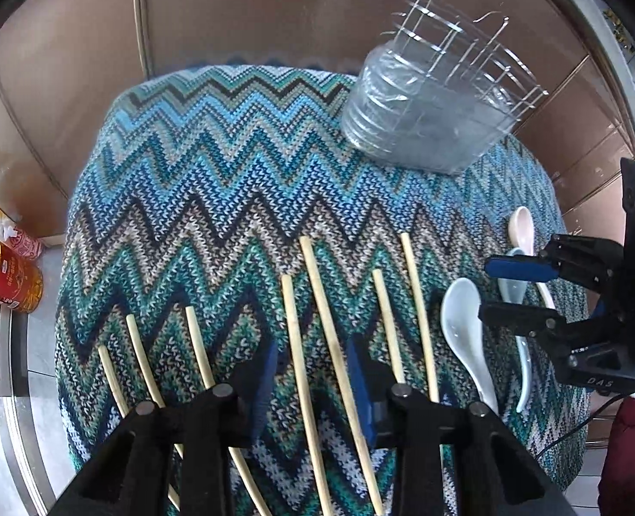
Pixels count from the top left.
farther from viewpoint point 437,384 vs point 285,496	point 437,384
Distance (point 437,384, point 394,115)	18cm
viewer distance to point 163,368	12cm
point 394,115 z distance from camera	16cm
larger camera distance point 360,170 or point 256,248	point 360,170
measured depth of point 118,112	16cm
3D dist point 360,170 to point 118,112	23cm
